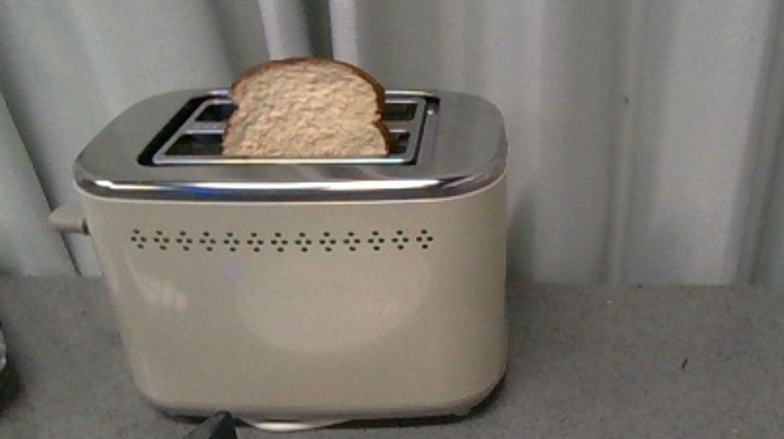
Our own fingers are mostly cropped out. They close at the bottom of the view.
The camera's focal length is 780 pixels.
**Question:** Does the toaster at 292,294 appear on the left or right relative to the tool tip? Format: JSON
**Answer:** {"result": "left"}

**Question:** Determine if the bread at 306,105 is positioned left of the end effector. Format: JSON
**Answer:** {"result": true}

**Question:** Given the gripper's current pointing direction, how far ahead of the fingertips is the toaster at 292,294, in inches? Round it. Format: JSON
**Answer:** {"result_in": 12}

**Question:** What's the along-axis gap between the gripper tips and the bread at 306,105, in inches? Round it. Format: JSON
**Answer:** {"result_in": 14}

